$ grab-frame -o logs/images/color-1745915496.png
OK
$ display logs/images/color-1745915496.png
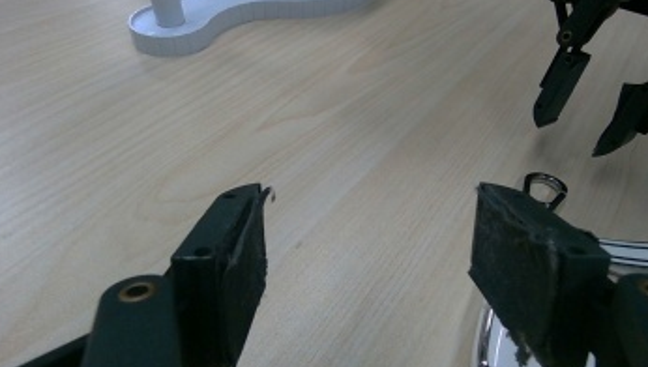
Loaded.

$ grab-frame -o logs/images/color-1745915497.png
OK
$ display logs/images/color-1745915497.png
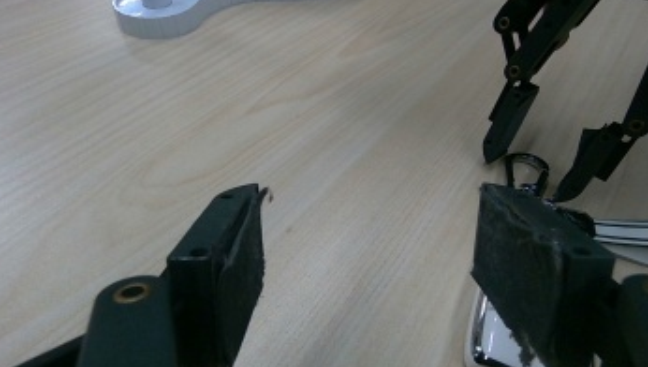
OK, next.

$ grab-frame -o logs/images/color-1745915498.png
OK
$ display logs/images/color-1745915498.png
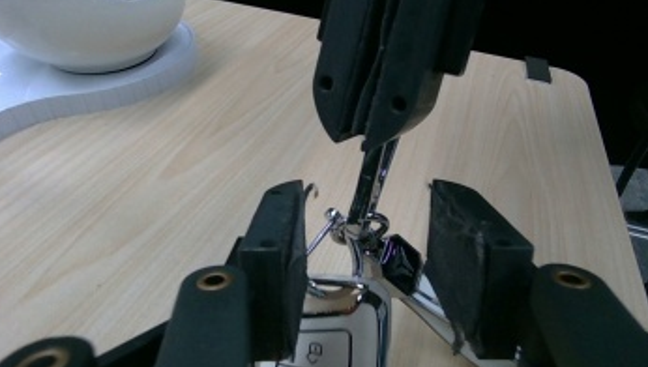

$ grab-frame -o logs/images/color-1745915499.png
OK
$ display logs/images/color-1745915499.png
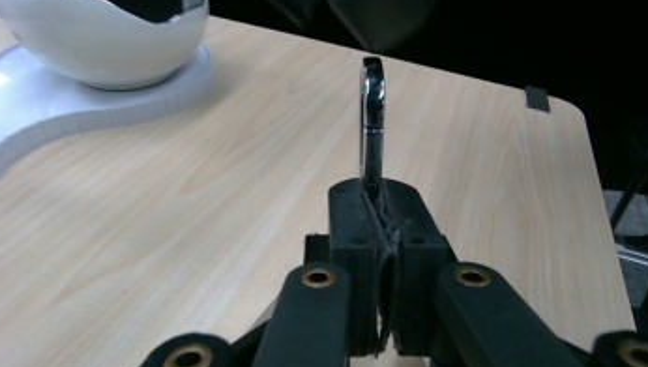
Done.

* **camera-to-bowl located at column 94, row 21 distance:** 24.8 centimetres
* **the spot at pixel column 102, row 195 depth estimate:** 23.9 centimetres
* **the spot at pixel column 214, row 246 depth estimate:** 21.7 centimetres
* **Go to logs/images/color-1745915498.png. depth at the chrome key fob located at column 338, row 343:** 9.5 centimetres
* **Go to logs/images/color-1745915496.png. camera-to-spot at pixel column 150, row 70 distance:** 28.0 centimetres
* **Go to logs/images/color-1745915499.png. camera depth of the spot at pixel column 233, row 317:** 18.6 centimetres
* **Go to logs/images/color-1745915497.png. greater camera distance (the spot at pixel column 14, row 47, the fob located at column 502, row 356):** the spot at pixel column 14, row 47
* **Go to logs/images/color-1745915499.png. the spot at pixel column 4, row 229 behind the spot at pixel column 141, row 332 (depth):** 3.8 centimetres
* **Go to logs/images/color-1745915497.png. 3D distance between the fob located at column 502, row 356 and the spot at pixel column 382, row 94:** 16.4 centimetres
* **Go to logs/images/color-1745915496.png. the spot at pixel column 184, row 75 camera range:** 27.7 centimetres
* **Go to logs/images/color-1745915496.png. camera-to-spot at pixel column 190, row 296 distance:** 7.0 centimetres
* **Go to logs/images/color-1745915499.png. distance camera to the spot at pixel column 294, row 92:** 34.9 centimetres
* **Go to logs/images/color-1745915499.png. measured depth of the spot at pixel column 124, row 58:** 27.1 centimetres
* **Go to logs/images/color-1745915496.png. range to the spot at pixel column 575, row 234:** 7.3 centimetres
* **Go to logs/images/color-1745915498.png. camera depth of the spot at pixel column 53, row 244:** 19.5 centimetres
